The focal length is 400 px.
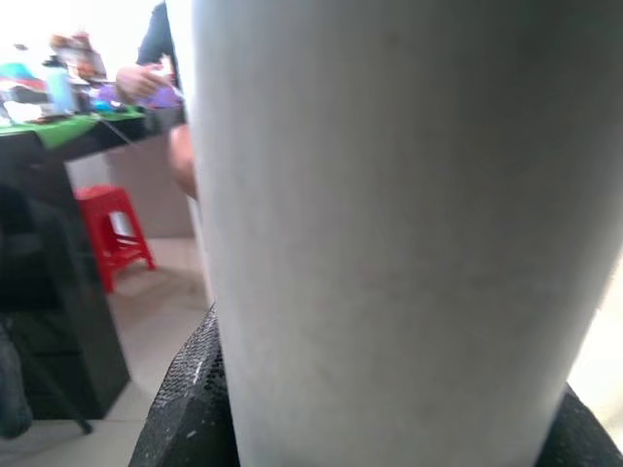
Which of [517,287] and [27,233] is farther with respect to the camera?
[27,233]

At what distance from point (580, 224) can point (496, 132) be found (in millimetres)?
17

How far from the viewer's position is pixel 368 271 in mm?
50

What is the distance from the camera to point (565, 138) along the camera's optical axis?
0.142 ft

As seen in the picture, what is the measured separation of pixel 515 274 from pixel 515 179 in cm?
1.3

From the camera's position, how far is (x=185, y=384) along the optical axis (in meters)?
0.063

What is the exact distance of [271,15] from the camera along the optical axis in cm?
4.3

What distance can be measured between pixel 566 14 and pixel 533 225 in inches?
0.88

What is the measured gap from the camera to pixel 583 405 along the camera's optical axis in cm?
6.7

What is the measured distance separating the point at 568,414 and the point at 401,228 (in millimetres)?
49

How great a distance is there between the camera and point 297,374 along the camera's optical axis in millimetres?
57

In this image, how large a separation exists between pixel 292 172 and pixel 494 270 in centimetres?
2.8

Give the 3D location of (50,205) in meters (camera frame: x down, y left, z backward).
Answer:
(-0.055, 0.602, -0.898)

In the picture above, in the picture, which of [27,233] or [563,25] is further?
[27,233]

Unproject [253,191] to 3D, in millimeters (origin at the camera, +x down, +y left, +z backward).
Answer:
(-5, 8, -51)

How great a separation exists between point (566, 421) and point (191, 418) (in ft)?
0.199

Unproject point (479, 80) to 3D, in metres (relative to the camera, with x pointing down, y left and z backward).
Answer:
(-0.016, -0.017, -0.041)

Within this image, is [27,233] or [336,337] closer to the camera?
[336,337]

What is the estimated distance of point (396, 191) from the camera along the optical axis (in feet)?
0.150

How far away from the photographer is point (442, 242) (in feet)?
0.156

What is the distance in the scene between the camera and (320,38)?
0.042 metres
